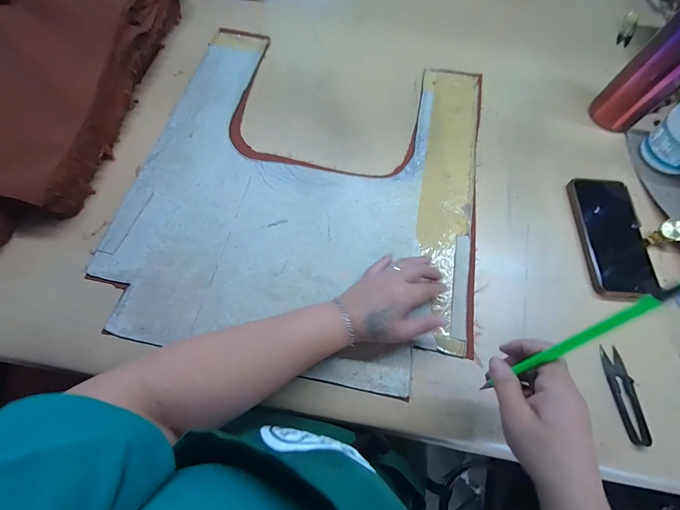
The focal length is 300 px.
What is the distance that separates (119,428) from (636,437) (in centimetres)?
45.8

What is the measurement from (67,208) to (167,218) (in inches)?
4.75

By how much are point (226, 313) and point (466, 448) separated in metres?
0.296

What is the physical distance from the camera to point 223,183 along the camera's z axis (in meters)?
0.419

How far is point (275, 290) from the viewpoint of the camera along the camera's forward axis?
0.367m

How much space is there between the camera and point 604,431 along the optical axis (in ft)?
1.046

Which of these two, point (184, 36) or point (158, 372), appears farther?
point (184, 36)

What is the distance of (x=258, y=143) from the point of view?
17.96 inches

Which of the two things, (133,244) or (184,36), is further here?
(184,36)

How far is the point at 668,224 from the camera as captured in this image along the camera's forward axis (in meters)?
0.396

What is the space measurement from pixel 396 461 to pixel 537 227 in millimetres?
341

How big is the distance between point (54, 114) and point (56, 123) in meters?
0.016

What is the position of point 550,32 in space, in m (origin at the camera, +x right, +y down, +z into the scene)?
(0.396, -0.417, 0.571)

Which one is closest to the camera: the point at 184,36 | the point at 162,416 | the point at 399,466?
the point at 162,416

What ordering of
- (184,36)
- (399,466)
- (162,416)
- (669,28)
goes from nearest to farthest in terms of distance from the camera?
(162,416) → (399,466) → (669,28) → (184,36)

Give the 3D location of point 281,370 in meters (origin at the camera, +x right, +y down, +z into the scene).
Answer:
(-0.054, 0.106, 0.279)

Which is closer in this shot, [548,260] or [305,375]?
[305,375]

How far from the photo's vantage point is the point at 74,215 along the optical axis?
0.398m

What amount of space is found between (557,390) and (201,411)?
0.268m

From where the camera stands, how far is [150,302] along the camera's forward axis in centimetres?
35.5

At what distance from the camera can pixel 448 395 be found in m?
0.329

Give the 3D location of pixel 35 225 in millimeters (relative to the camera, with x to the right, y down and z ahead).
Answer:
(-379, -37, 379)

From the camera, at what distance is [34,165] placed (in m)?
0.361
